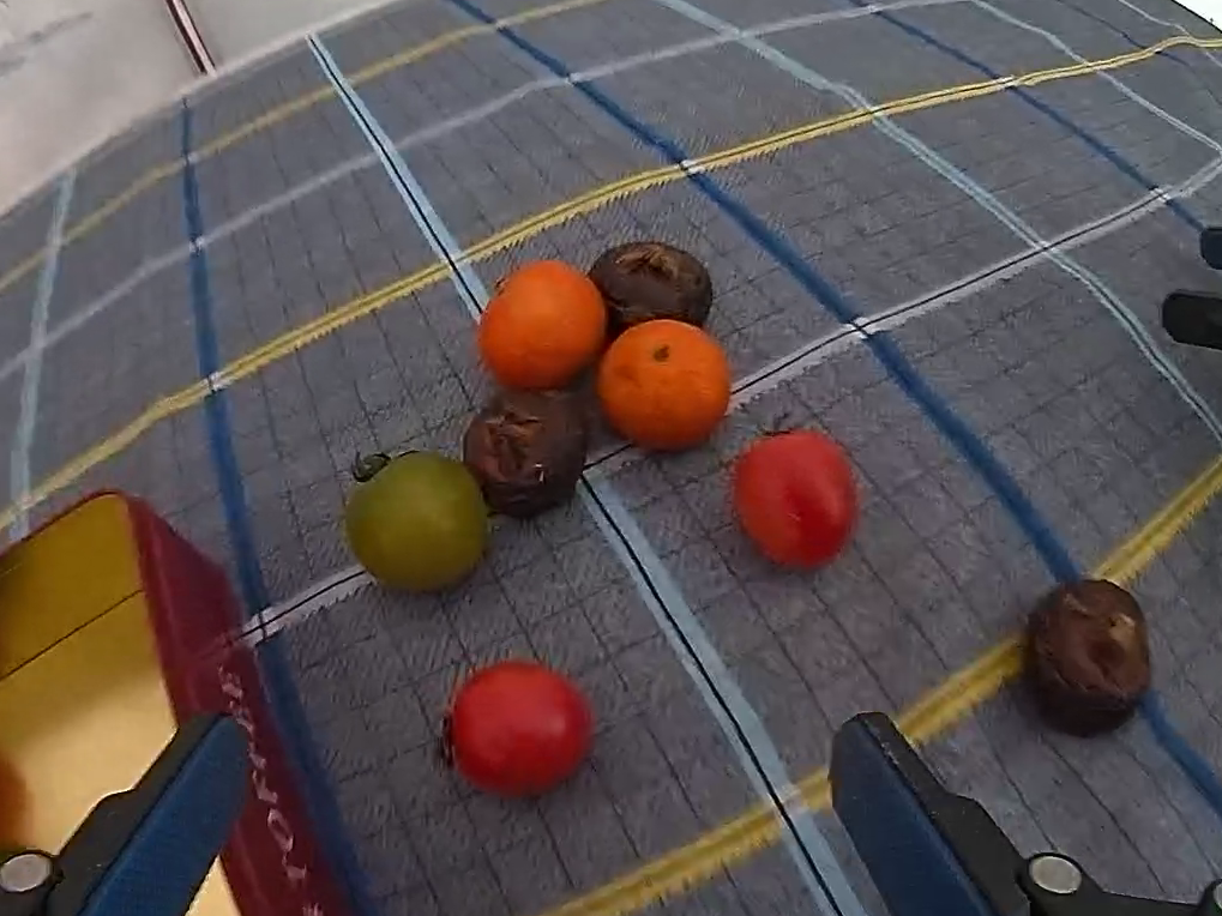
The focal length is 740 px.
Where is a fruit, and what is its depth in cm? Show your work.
Pixel: (664, 373)
Endpoints: (597, 392), (728, 378)
Size in pixels = sqrt((728 - 597)^2 + (392 - 378)^2) = 132 px
Real size ≈ 3.6 cm
Depth = focal length * real size / size in pixels = 740 * 3.6 / 132 = 20.2 cm
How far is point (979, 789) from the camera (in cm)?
14.3
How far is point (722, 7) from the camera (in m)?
0.361
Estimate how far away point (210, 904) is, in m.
0.163
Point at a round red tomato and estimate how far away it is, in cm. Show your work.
Pixel: (798, 502)
Endpoints: (795, 431), (795, 567)
Size in pixels = 567 - 431 = 136 px
Real size ≈ 3.3 cm
Depth = focal length * real size / size in pixels = 740 * 3.3 / 136 = 18.0 cm
